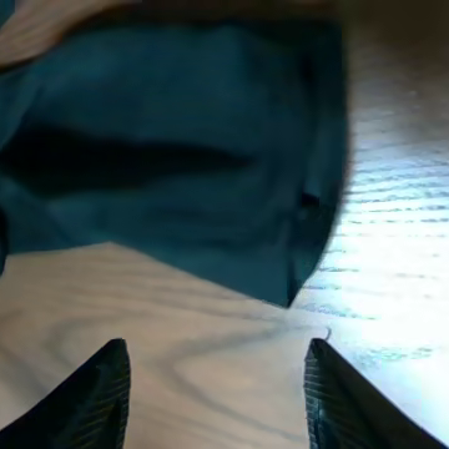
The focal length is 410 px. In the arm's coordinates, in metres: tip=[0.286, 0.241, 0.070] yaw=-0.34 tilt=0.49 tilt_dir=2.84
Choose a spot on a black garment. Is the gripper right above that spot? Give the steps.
Black garment: at (151, 142)
Going straight down, the gripper lands at: (315, 233)
Gap right in the image ≈ -0.075 m
Gap up in the image ≈ 0.028 m
Image right, in the arm's axes = (cos(yaw), sin(yaw)) = (cos(-0.34), sin(-0.34)) = (0.943, -0.333)
Image up, in the arm's axes = (-sin(yaw), cos(yaw)) = (0.333, 0.943)
Move = gap right * image right + gap up * image up = -0.075 * (0.943, -0.333) + 0.028 * (0.333, 0.943) = (-0.061, 0.051) m
Goal = tip + move = (0.286, 0.241) + (-0.061, 0.051) = (0.225, 0.292) m
Distance to move = sqrt((-0.061)^2 + 0.051^2) = 0.080 m
Lined up (within 0.02 m)? 0.080 >= 0.02, so no
